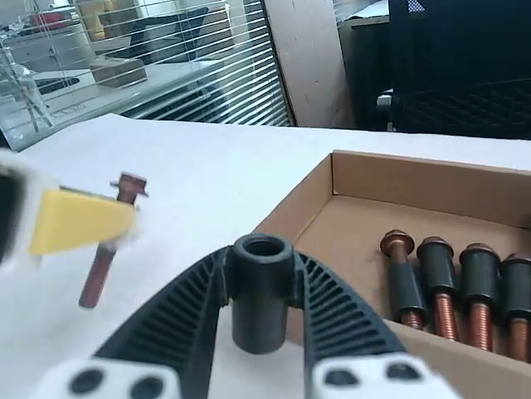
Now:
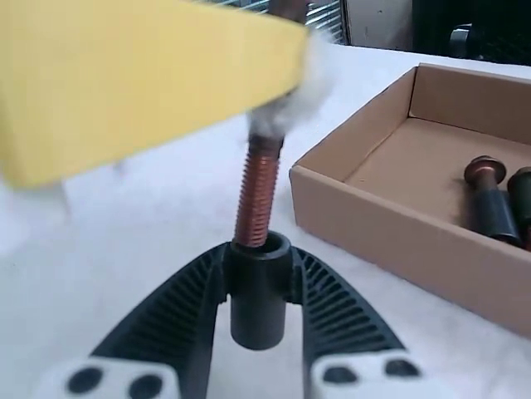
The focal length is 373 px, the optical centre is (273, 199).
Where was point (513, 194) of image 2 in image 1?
[422, 261]
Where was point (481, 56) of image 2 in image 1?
[406, 116]
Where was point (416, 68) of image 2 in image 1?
[331, 155]
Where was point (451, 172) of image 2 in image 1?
[372, 244]
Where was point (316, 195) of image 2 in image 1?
hidden
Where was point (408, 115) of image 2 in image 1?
[333, 193]
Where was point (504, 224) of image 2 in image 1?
[413, 296]
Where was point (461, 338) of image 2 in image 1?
out of view
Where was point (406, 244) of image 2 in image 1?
hidden
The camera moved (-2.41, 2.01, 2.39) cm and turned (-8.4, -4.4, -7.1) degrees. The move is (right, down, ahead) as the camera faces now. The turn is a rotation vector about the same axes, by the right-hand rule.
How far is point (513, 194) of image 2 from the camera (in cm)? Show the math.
Match in image 1: (422, 261)
Lens distortion: small
With the camera's turn undone = (422, 261) rotated by (8.4, 4.4, 7.1) degrees = (448, 227)
Parallax in x = 448 - 513 = -65 px
Pixels from centre = 448 - 273 = 175 px
Depth = (focal length × move right - pixels from centre × move ahead) / parallax = (373 × (-2.41) - 175 × 2.39) / (-65) = (-898.93 - 418.25) / (-65) = -1317.18 / (-65) = 20.3 cm
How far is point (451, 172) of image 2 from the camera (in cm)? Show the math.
Match in image 1: (372, 244)
Lens distortion: small
With the camera's turn undone = (372, 244) rotated by (8.4, 4.4, 7.1) degrees = (399, 203)
Parallax in x = 399 - 451 = -52 px
Pixels from centre = 399 - 273 = 126 px
Depth = (focal length × move right - pixels from centre × move ahead) / parallax = (373 × (-2.41) - 126 × 2.39) / (-52) = (-898.93 - 301.14) / (-52) = -1200.07 / (-52) = 23.1 cm
